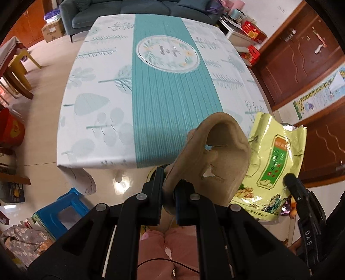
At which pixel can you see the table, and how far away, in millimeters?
(103, 90), 272 millimeters

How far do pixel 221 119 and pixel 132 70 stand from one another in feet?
0.95

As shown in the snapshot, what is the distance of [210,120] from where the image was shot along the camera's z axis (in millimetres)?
108

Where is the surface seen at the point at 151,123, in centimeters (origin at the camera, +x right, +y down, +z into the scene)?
(-3.7, -2.6, 27.5)

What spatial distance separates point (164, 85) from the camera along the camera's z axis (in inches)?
12.31

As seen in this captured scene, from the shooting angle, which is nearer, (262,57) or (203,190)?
(203,190)

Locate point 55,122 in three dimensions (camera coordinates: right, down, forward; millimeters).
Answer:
(-937, -107, 795)

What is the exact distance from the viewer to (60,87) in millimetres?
878

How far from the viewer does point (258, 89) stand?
42.6 cm

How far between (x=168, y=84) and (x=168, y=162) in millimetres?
187

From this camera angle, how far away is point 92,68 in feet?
0.93

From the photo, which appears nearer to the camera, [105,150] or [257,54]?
[105,150]

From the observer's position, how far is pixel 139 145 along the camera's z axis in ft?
0.84

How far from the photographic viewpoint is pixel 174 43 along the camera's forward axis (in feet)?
1.26

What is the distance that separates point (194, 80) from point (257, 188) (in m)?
0.31

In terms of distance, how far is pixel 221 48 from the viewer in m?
0.46

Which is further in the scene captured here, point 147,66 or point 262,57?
point 262,57

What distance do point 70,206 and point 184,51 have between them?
1022mm
